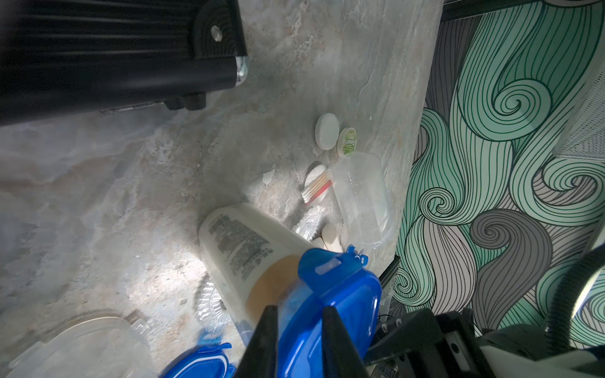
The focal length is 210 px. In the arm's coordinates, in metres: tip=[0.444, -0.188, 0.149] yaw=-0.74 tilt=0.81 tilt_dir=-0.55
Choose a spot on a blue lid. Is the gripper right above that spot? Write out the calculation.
Blue lid: pixel (343, 286)
Where the gripper would land: (298, 312)
Offset right in the picture: about 0.026 m
Offset up in the picture: about 0.002 m
Picture right, in the arm's axes = (cos(yaw), sin(yaw)) = (cos(-0.74), sin(-0.74)) = (0.738, -0.674)
Picture up, in the arm's axes = (-sin(yaw), cos(yaw)) = (0.674, 0.738)
Move = offset right * picture right + offset up * picture up = 0.026 * (0.738, -0.674) + 0.002 * (0.674, 0.738) = (0.021, -0.016) m
New position = tip + move = (0.444, -0.188) + (0.021, -0.016) = (0.465, -0.204) m
Length of the move = sqrt(0.021^2 + (-0.016)^2) = 0.026 m
Lined up (within 0.02 m)? 0.026 >= 0.02, so no
